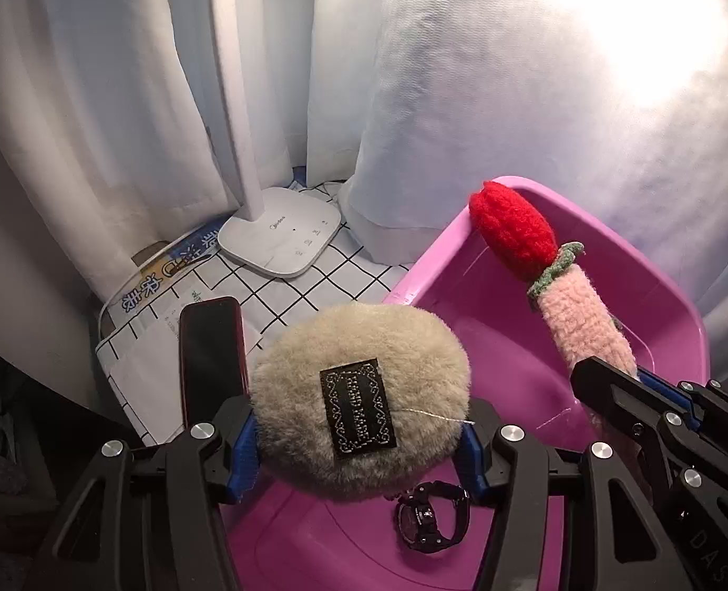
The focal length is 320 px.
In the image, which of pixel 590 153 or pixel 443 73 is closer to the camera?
pixel 443 73

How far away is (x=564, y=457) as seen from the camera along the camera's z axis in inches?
2.75

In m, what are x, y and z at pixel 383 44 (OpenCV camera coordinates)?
(0.017, -0.201, 0.201)

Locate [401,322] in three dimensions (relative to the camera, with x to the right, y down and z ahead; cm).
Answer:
(1.1, 0.8, 9.6)

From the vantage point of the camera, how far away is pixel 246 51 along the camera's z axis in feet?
0.86

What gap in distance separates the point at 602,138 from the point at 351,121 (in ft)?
0.98

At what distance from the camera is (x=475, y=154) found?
0.26 meters

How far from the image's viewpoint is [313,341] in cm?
9.1

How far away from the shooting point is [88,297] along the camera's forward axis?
341mm

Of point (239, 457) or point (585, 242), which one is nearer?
point (239, 457)

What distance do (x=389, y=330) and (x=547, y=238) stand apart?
4.44 inches

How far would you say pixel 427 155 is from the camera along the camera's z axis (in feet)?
0.85

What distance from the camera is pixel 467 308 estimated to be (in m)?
0.35

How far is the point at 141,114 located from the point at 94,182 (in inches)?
4.74

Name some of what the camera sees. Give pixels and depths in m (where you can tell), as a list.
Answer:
- dark red phone [212,358]: 0.315 m
- pink plastic tub [673,324]
- white desk lamp [278,237]: 0.393 m
- black-grid white cloth [305,289]: 0.374 m
- printed box [163,272]: 0.373 m
- black wristwatch [430,516]: 0.210 m

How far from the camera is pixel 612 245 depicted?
206mm

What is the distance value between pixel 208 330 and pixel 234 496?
0.994ft
